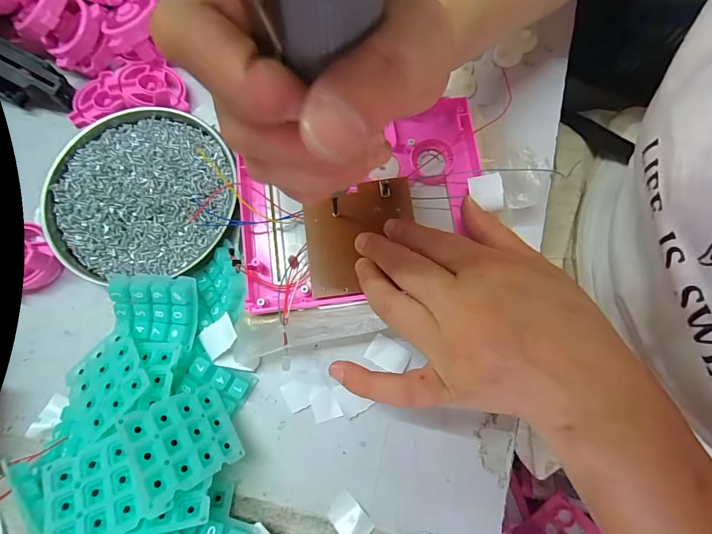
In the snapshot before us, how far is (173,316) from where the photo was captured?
249mm

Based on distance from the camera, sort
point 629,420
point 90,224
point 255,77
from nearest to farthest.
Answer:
point 255,77
point 629,420
point 90,224

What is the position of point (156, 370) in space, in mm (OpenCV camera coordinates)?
(-124, 65, 235)

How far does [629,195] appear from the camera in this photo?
0.309 meters

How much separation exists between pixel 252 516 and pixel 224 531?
0.027m

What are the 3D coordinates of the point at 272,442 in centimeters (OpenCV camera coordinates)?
(-5.6, 11.8, 25.5)

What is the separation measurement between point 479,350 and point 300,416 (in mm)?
142

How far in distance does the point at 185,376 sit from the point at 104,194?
0.497 ft

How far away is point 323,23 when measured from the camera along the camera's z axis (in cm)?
9.6

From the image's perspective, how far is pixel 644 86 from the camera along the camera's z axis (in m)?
0.840

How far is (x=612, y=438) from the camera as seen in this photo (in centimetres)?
17.5

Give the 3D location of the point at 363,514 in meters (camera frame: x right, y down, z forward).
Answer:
(0.005, 0.161, 0.245)

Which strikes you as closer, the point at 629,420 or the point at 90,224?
the point at 629,420

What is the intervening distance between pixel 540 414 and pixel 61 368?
30.8cm

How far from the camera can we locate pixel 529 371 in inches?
7.00

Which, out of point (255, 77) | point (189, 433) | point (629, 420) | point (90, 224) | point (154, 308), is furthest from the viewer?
point (90, 224)

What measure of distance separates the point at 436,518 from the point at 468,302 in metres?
0.160

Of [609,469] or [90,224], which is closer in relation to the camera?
[609,469]

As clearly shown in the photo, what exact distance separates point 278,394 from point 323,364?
3.7 centimetres

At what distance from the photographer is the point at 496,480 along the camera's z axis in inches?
9.85

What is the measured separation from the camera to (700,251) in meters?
0.186

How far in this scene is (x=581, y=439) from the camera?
180 millimetres

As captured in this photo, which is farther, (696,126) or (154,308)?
(154,308)
